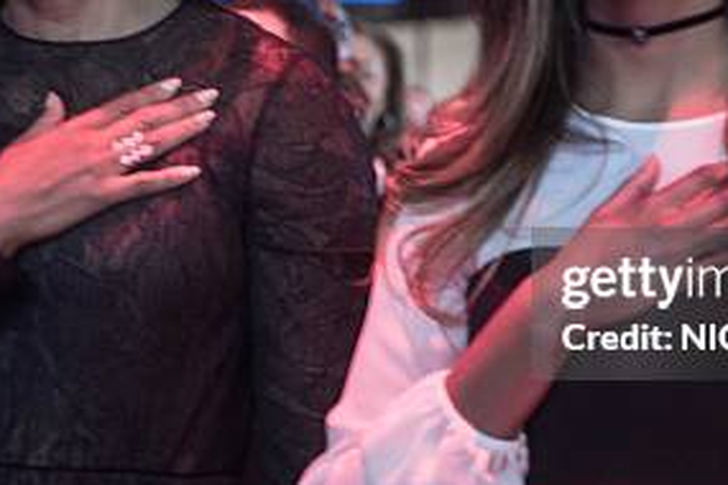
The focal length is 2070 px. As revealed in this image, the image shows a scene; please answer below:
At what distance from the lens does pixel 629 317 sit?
1278 mm

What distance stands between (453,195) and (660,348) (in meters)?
0.17

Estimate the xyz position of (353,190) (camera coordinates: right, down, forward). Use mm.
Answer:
(-8, -40, 1567)

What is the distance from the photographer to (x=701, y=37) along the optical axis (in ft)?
4.41

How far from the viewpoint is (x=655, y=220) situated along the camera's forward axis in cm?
125

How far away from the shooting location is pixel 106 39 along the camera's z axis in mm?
1618

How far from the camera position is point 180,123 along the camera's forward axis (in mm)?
1536

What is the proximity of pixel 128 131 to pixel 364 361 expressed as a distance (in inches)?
11.3

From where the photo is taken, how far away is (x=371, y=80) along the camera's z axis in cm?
369

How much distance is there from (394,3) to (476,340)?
350 inches

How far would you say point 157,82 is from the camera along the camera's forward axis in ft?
5.18

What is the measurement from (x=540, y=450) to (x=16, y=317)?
441 mm

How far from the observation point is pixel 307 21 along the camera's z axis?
2.39 metres

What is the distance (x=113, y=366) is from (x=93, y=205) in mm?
118

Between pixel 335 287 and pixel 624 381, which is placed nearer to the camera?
pixel 624 381

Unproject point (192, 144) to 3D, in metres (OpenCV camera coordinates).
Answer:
(-0.13, -0.07, 1.55)

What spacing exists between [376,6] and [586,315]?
8541 mm

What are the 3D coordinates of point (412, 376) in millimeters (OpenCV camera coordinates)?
(32, 87, 1350)

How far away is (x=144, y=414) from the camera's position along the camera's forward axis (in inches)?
60.0
